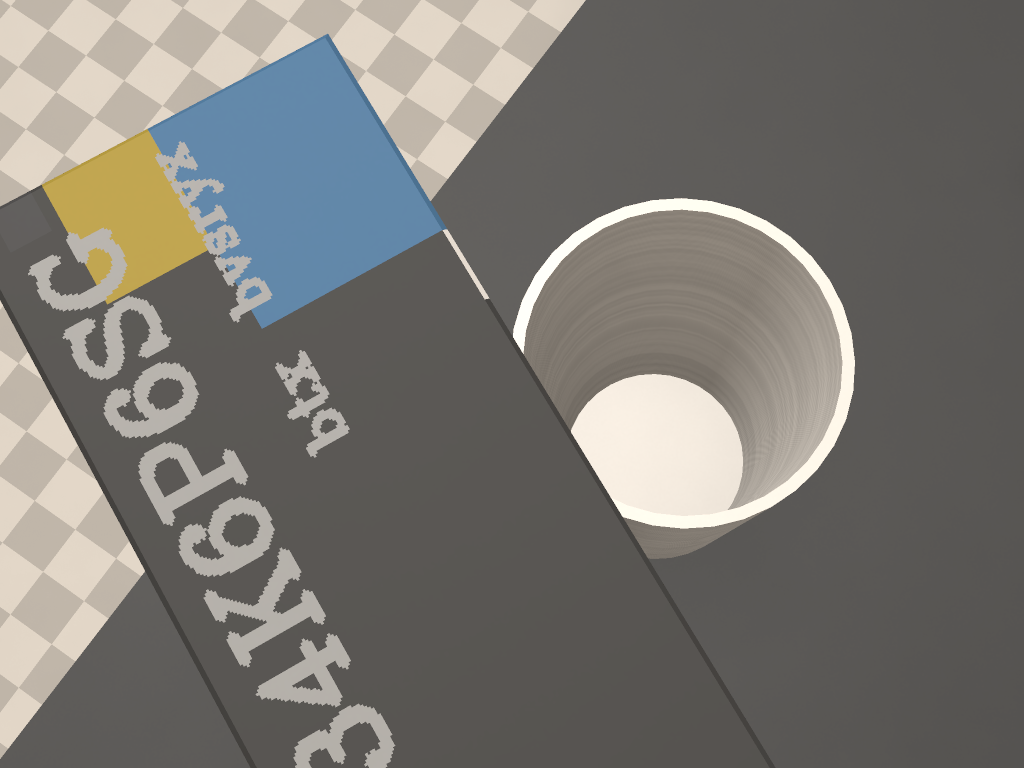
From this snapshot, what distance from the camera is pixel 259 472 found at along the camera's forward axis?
0.859ft

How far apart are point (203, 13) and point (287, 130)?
3.296 feet

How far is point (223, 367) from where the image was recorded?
0.266 metres

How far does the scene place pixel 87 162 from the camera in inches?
10.82

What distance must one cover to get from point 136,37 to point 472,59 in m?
0.220

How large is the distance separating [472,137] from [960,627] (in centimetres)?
72.7

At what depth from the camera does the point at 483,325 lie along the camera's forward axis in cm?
26.7

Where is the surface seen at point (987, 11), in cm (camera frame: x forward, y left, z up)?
(59.8, -15.0, 11.8)

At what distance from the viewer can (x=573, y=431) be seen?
1.833 feet

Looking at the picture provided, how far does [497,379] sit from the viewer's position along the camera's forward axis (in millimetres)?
265

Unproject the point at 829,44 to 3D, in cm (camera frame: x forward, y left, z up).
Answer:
(59.6, -10.0, 10.7)

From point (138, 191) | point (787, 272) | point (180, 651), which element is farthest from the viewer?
point (180, 651)

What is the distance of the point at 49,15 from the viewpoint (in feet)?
4.083

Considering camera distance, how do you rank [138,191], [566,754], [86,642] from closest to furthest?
[566,754] → [138,191] → [86,642]

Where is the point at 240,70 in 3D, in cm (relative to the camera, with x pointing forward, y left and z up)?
(123.3, 17.6, 20.4)

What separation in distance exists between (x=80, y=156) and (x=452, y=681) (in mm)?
1018

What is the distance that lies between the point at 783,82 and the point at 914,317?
85 millimetres

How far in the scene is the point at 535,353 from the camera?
1.565 ft

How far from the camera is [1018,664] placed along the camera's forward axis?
543mm

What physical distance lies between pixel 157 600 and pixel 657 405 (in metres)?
0.157

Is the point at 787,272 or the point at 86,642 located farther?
the point at 86,642

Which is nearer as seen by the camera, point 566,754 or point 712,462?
point 566,754

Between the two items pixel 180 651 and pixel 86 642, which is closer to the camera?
pixel 180 651
